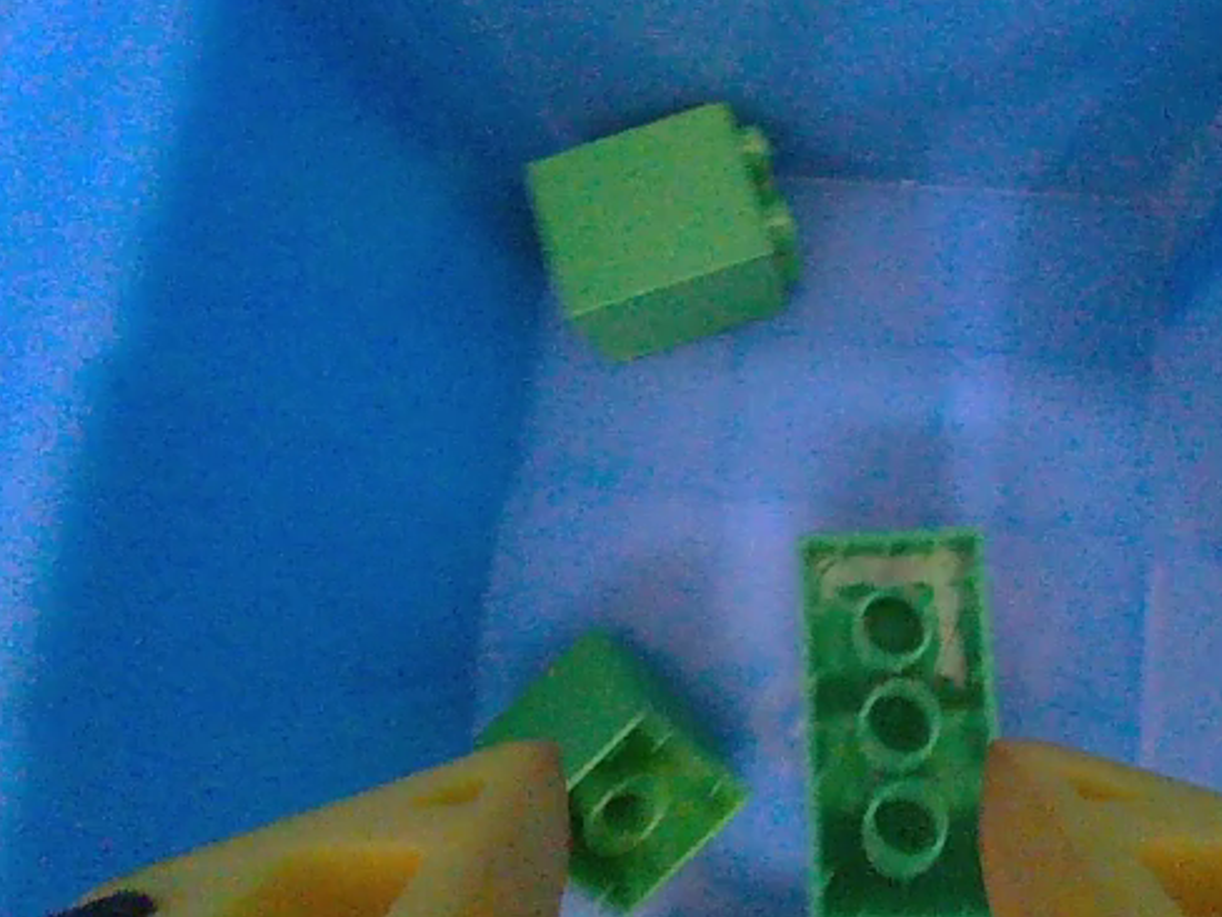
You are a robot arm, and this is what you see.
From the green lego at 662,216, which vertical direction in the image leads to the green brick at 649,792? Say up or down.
Down.
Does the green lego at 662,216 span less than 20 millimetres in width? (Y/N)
N.
